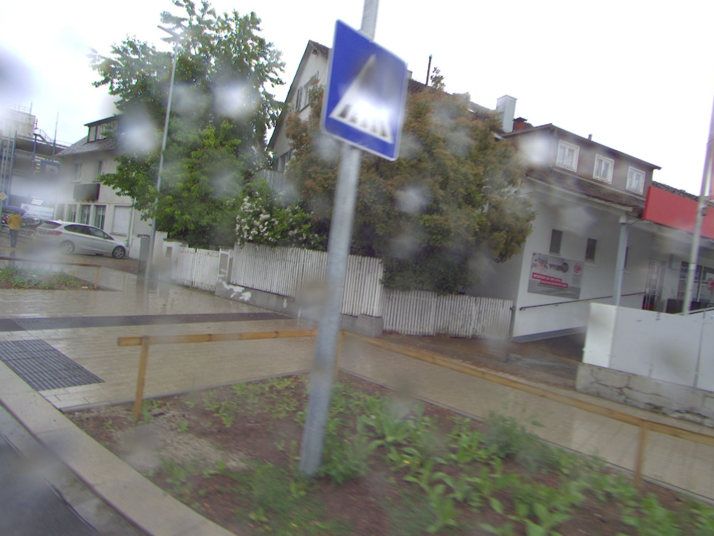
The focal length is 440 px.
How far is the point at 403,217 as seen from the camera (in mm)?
8264

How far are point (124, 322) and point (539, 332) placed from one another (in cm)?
969

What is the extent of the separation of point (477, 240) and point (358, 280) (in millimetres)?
2611

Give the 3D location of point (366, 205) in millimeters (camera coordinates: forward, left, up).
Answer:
(8335, -189, 1131)

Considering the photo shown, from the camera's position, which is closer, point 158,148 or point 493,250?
point 493,250

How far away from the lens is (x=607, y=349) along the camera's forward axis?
6480 mm

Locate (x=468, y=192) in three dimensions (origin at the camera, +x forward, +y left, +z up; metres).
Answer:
(8.69, -2.21, 1.43)

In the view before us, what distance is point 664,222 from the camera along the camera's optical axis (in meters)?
8.36

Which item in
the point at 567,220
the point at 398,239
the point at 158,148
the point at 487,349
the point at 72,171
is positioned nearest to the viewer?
the point at 398,239

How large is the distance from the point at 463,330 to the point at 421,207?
3401 mm

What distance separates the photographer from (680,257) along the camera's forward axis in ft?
52.0

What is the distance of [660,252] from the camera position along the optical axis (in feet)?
50.8

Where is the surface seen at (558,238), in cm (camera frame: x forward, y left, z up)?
(1193, -553, 78)

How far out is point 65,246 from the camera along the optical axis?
21.8m

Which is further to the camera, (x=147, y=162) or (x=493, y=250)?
(x=147, y=162)

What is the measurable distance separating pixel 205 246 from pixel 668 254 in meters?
16.5

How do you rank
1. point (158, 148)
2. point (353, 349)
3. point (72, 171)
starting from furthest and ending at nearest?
point (72, 171), point (158, 148), point (353, 349)

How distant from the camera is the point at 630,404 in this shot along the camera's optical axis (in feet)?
20.1

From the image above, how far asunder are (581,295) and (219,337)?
9.78 meters

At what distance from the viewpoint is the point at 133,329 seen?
7.26 meters

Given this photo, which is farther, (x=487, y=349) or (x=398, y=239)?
(x=487, y=349)

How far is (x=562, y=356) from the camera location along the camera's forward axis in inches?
383

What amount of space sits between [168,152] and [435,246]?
521 inches
